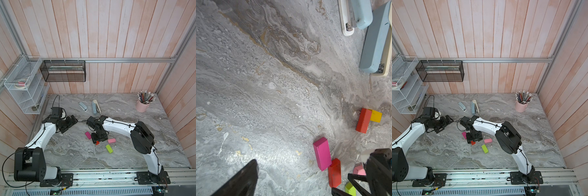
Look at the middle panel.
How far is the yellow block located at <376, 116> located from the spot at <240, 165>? 0.325 m.
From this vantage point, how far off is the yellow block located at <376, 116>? 0.273 m.
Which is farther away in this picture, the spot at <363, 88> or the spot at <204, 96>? The spot at <363, 88>.
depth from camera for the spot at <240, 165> 0.171 m.
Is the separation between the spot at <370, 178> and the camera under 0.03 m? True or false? False.
